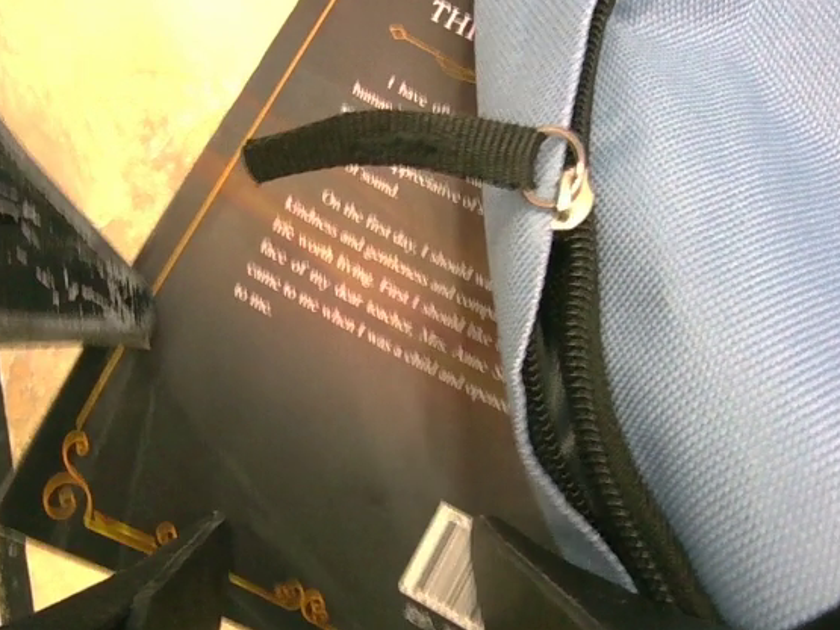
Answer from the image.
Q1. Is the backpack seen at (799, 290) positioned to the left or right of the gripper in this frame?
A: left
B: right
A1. B

